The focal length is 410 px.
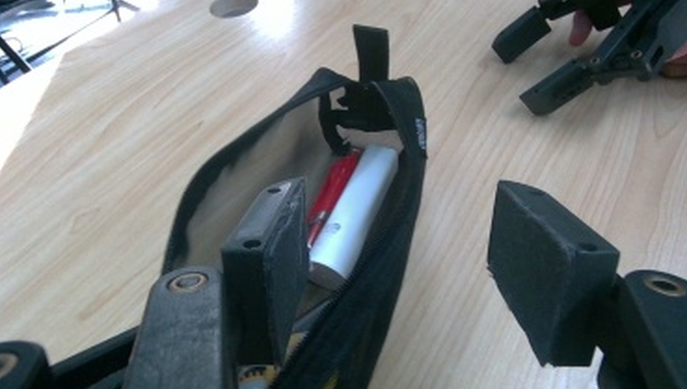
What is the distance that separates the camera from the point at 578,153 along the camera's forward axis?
0.253m

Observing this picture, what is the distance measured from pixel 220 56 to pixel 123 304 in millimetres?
227

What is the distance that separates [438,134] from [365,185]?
7.9 centimetres

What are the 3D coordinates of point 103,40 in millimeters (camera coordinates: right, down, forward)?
(-230, -148, 399)

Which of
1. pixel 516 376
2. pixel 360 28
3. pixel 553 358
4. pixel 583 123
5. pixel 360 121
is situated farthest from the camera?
pixel 583 123

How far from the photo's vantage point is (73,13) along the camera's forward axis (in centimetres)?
160.5

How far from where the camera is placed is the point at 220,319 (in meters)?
0.064

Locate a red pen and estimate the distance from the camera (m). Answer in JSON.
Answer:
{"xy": [334, 194], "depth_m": 0.231}

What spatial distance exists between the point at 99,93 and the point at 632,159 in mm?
402

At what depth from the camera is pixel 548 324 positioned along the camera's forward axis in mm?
76

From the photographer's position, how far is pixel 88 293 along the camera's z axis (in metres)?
0.230

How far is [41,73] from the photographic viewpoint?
14.74 inches

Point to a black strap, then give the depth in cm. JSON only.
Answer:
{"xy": [369, 54], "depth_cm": 22.0}

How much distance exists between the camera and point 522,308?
3.42 inches

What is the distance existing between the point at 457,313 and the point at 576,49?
0.824 ft

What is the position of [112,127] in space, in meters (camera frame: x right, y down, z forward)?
(-0.176, -0.051, 0.316)

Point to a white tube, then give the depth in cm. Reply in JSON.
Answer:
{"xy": [358, 214], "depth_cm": 21.6}

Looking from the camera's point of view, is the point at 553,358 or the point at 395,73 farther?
the point at 395,73

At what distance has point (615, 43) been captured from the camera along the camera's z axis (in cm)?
23.1

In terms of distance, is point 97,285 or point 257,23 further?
point 257,23
